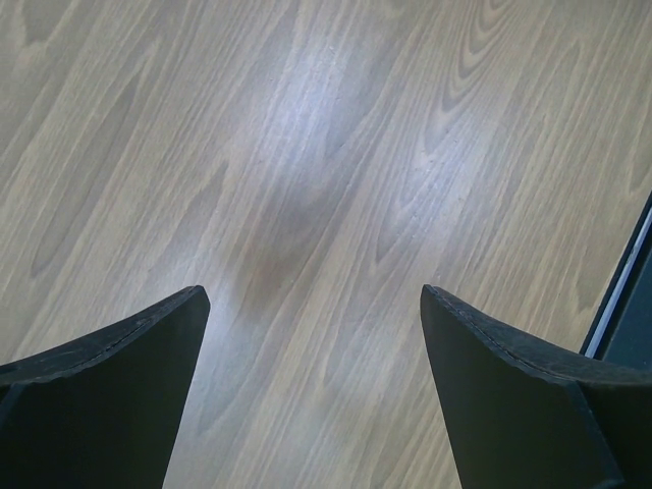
Between point (636, 25) and point (106, 90), the one that comes first in depth is point (106, 90).
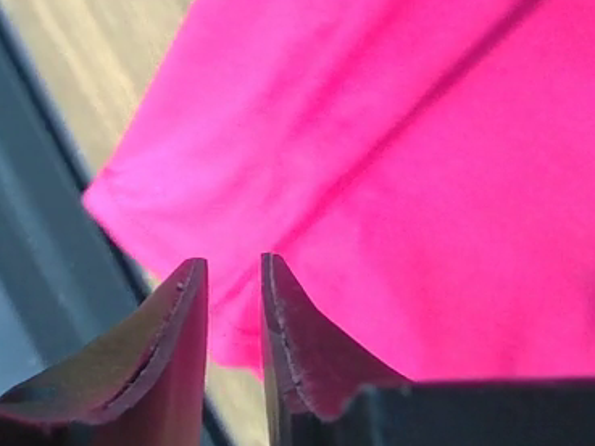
Between point (203, 49) and point (423, 57), the one that comes first in depth is point (423, 57).
